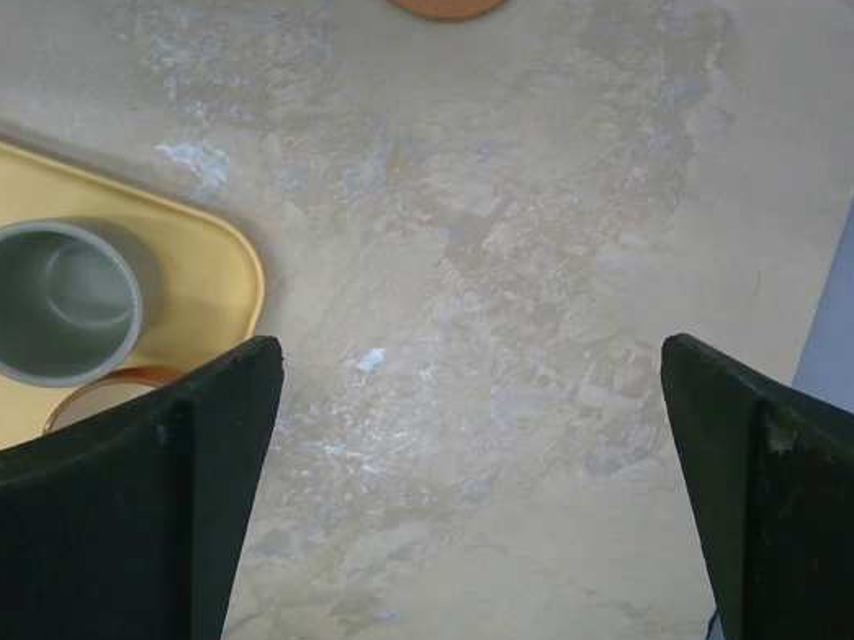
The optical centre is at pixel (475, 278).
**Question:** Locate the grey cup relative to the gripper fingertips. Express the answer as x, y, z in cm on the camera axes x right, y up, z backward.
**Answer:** (-18.8, 0.5, -13.5)

